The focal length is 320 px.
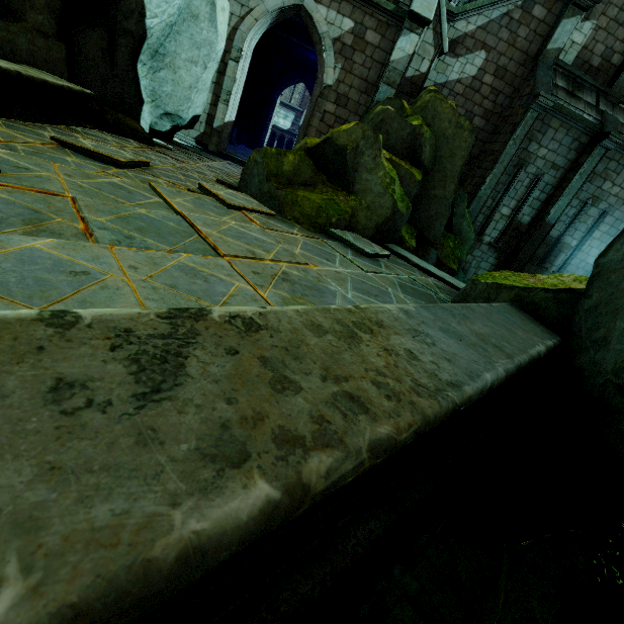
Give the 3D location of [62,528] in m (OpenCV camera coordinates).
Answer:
(-0.36, 0.31, 0.46)

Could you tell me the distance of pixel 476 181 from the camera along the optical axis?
13.0 metres

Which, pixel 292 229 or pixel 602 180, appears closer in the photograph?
pixel 292 229

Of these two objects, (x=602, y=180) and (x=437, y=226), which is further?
(x=602, y=180)

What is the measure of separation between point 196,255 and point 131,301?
47.0 inches

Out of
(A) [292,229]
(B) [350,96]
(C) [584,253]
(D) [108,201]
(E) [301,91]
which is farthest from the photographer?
(E) [301,91]

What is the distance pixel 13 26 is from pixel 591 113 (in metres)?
16.9

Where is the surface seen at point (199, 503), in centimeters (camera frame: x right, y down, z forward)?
(-20, 33, 56)

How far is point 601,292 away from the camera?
9.68 feet

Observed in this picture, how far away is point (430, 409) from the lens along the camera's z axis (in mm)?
1138

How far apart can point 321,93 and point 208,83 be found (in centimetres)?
399

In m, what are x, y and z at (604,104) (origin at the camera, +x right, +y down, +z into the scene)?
(10.96, -7.77, 12.26)

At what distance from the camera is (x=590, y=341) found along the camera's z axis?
280 cm

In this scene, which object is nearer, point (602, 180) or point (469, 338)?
point (469, 338)

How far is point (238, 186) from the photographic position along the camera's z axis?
23.7 feet

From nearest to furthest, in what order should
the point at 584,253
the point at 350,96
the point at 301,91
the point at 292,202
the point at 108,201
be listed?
the point at 108,201 → the point at 292,202 → the point at 350,96 → the point at 584,253 → the point at 301,91

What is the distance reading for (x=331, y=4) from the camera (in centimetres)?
1030

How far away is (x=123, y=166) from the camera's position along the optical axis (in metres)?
5.17

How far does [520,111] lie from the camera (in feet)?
39.0

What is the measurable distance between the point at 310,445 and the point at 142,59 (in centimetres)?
1079

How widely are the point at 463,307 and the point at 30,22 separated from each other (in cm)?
896

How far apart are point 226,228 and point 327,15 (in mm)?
10646

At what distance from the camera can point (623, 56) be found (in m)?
12.2
